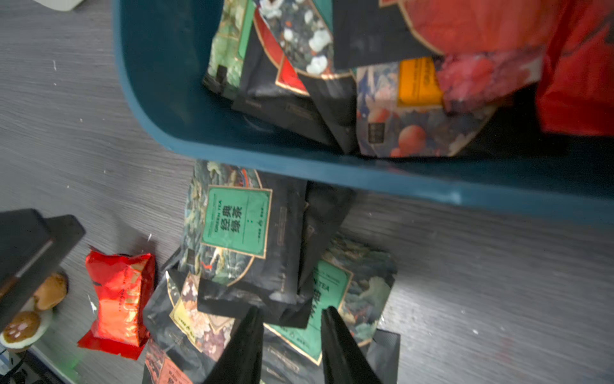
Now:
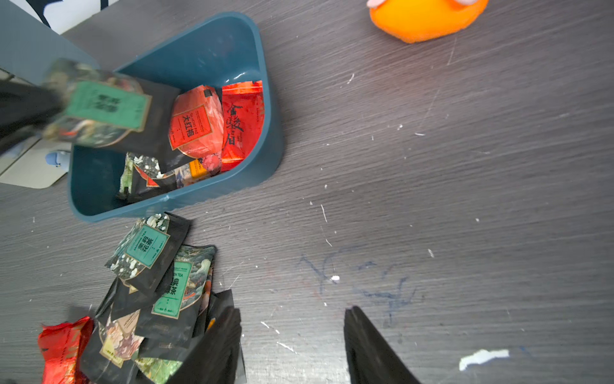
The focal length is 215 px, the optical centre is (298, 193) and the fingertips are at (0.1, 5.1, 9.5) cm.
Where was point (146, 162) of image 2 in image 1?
[289, 21]
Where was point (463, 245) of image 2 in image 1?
out of view
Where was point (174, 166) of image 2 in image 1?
[366, 56]
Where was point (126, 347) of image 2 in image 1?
[214, 345]
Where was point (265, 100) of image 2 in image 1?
out of view
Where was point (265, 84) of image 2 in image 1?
out of view
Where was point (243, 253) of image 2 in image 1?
[452, 296]
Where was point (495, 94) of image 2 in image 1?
out of view
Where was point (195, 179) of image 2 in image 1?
[403, 109]
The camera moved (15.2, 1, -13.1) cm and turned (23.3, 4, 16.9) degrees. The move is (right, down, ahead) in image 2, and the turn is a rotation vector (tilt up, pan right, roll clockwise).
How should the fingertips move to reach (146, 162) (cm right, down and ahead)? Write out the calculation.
In image 1: (289, 21)
Lens distortion: small
Without the rotation = (289, 21) rotated by (-23.3, -4, -16.9) degrees = (248, 142)
Shift in x = 248 - 146 = 102 px
Pixels from centre = 248 - 298 = -50 px
Depth = (focal length * move right - pixels from centre * move ahead) / shift = (215 * 15.2 - (-50) * (-13.1)) / 102 = (3268 - 655) / 102 = 2613 / 102 = 25.6 cm
Right of the camera ≈ -18.1 cm
Down from the camera ≈ -3.4 cm
From the fingertips = (right, down, depth) - fingertips = (-18.1, -3.4, 25.6) - (0.1, 5.1, 9.5) = (-18.2, -8.5, 16.1) cm
Is that point where the fingertips would close? no
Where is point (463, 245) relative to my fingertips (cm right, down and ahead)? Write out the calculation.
In image 1: out of view, so can't triangulate
Depth ≈ 16.9 cm
Right of the camera ≈ 13.0 cm
Down from the camera ≈ 3.9 cm
From the fingertips = (right, down, depth) - fingertips = (13.0, 3.9, 16.9) - (0.1, 5.1, 9.5) = (12.9, -1.2, 7.4) cm
Is that point where the fingertips would close? no
